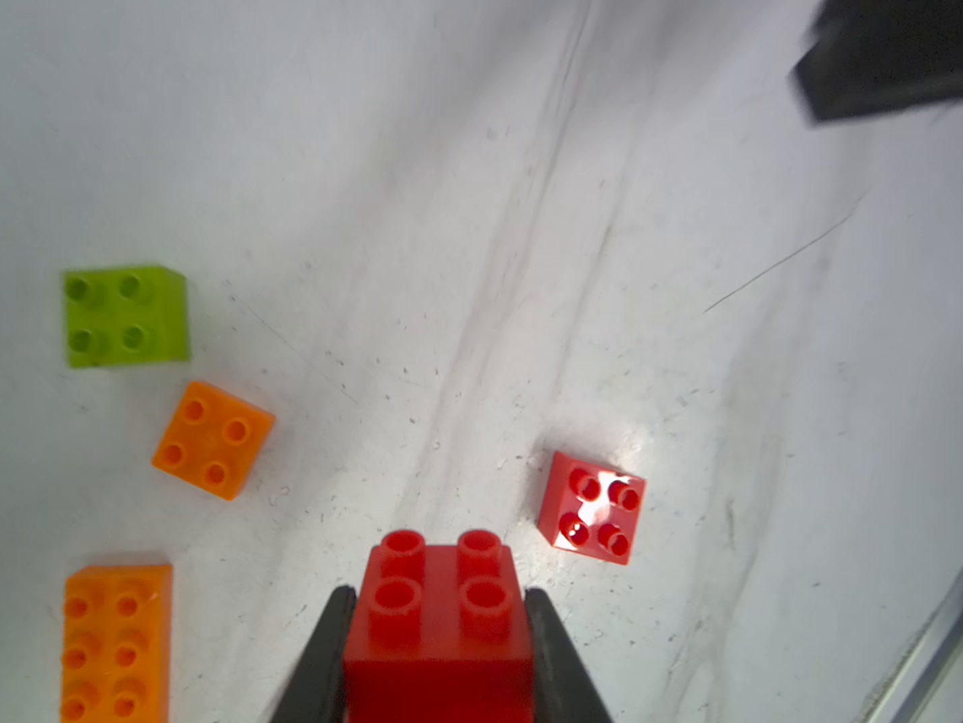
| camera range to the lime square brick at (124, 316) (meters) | 0.146 |
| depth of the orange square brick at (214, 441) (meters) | 0.159 |
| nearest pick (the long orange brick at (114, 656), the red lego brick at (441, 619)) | red lego brick |
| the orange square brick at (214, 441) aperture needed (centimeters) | 3.0 |
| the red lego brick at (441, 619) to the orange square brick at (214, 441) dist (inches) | 4.6 |
